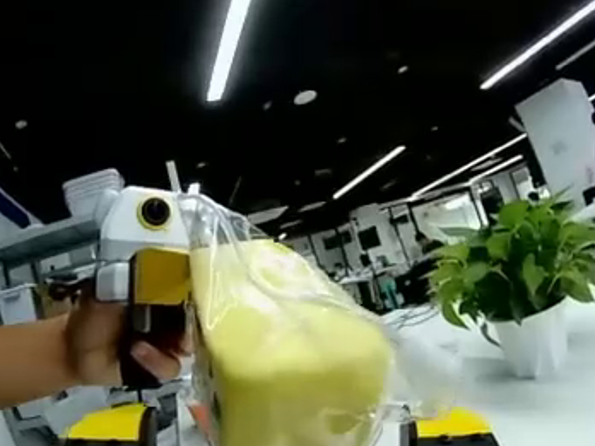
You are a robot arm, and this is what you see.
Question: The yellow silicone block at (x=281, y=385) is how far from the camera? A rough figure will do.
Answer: 8 cm.

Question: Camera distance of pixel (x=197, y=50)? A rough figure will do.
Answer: 248 cm.

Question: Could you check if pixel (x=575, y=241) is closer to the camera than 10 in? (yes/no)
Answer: No.

